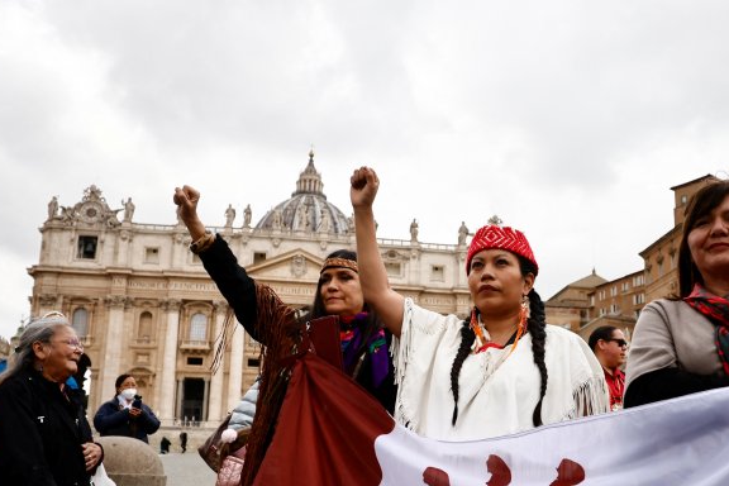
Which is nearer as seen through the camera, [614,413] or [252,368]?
[614,413]

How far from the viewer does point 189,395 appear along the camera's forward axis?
2480 inches

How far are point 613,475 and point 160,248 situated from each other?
70.7 metres

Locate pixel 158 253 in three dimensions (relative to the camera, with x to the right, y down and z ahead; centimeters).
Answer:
(-2078, 160, 6914)

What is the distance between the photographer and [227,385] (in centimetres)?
6281

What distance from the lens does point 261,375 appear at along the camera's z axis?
324 centimetres

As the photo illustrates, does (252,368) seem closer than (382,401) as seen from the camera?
No

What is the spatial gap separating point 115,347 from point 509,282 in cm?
6637

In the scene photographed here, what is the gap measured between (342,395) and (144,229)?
233 ft

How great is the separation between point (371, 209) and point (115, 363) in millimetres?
66240

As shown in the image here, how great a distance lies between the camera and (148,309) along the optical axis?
65.3 meters

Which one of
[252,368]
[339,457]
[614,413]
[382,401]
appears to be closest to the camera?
[614,413]

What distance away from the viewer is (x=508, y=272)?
2406 mm

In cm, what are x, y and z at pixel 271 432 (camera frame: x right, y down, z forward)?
(-41, 85, 284)

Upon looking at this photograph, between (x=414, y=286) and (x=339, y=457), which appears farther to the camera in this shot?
(x=414, y=286)

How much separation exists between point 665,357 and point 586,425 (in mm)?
315

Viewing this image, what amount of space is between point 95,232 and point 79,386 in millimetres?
69938

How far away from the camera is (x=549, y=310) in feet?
228

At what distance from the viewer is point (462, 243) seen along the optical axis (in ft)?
243

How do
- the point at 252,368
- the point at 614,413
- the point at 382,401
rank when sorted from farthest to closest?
the point at 252,368 > the point at 382,401 > the point at 614,413

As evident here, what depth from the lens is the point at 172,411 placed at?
60.3 m

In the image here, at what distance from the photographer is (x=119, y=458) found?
246 inches

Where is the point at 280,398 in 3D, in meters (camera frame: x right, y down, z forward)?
(-0.36, 0.70, 2.84)
